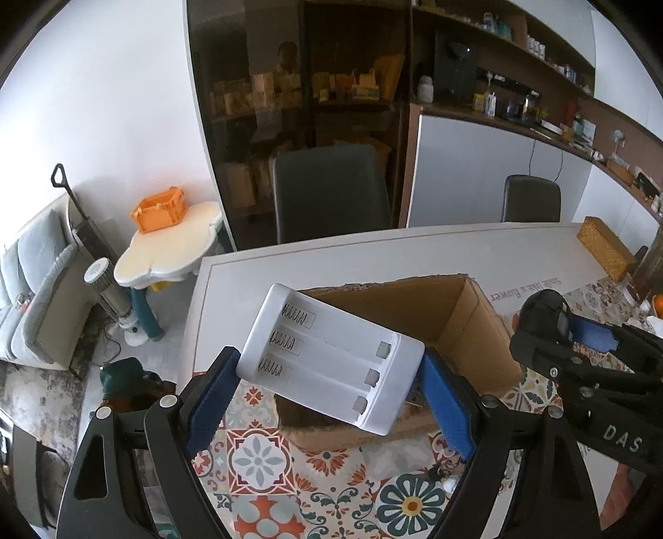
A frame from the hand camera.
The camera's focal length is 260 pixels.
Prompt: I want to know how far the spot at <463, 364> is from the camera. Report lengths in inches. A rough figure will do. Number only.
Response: 12

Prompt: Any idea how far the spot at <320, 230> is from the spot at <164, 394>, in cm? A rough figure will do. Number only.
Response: 68

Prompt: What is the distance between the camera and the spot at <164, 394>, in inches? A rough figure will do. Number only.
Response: 14

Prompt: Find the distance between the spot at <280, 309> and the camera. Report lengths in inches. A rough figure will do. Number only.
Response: 4

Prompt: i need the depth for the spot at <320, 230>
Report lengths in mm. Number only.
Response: 853

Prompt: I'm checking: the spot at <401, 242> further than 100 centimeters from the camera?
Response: No.

